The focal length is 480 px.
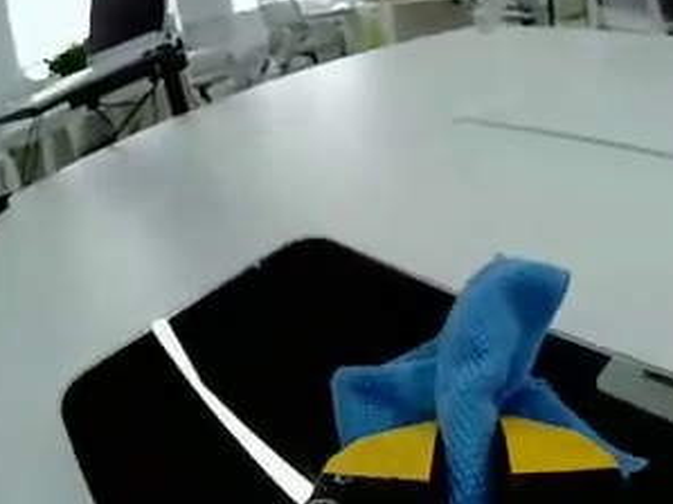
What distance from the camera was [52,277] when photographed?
0.300 metres

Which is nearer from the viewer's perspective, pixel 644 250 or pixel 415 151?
pixel 644 250

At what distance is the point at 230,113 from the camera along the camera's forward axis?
0.607m

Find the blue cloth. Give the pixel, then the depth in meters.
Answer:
(480, 349), 0.113 meters

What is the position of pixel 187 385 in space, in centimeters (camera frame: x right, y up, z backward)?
(-6.0, -5.2, -17.7)

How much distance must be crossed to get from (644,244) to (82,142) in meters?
3.318

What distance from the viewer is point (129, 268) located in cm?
28.3

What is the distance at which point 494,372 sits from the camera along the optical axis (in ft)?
0.356

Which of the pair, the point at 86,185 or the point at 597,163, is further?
the point at 86,185

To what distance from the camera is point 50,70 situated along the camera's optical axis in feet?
7.424

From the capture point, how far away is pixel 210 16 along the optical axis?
4304 millimetres

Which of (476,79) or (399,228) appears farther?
(476,79)

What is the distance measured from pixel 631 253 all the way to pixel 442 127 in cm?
23.0

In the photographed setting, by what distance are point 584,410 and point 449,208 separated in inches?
6.17

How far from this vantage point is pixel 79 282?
0.284 meters

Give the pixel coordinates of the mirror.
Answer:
[226,417]

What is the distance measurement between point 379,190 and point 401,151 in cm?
6.6

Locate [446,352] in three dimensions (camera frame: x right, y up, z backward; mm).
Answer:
(28, -26, -118)

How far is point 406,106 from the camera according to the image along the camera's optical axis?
18.17 inches
